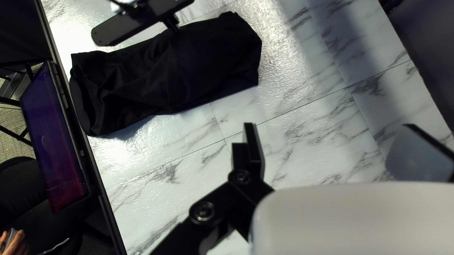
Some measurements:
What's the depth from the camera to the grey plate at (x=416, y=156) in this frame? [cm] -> 12.8
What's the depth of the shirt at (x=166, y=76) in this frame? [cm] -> 57.3
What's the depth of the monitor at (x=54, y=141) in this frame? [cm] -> 61.5
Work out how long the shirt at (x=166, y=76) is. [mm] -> 459
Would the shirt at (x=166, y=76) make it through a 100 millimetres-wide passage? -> no
